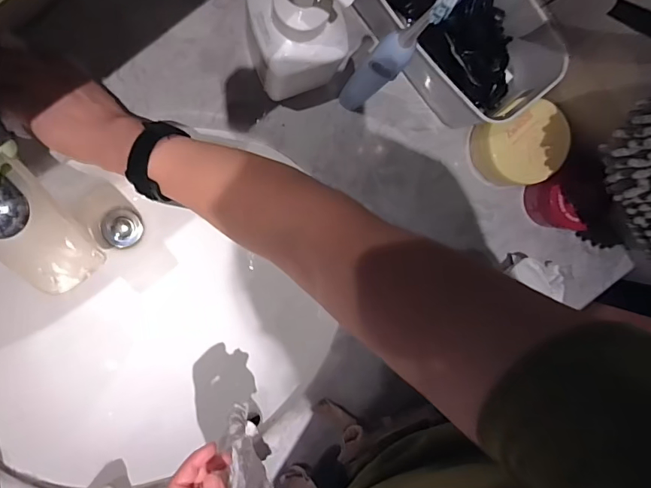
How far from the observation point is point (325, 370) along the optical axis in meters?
0.512

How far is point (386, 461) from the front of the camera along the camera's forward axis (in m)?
0.396

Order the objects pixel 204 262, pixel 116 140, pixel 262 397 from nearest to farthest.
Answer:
pixel 116 140, pixel 262 397, pixel 204 262

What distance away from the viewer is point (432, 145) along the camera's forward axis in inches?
19.38

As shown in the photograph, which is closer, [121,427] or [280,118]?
[280,118]

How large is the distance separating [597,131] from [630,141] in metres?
0.112

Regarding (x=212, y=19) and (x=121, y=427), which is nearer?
(x=212, y=19)

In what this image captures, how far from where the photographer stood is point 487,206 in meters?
0.504

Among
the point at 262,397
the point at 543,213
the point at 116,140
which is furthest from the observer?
the point at 262,397

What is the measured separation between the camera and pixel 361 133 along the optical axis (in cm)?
47.3

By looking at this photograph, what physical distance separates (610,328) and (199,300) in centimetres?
51.7

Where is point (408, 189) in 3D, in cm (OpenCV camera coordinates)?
(8.8, -6.0, 49.1)

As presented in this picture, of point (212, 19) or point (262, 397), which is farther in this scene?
point (262, 397)

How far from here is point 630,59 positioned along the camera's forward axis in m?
0.385

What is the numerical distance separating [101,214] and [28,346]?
0.634ft

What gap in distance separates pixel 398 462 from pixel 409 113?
342 mm

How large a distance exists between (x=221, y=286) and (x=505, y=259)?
1.180ft

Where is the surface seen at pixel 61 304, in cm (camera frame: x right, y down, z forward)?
(-35.6, 8.2, 56.4)

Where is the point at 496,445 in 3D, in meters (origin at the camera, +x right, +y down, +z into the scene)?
(0.072, 0.086, 0.196)

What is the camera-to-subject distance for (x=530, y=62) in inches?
17.80

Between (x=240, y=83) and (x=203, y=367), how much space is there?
37.3cm

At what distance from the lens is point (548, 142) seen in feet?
1.519

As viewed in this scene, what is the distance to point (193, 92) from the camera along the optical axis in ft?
1.465
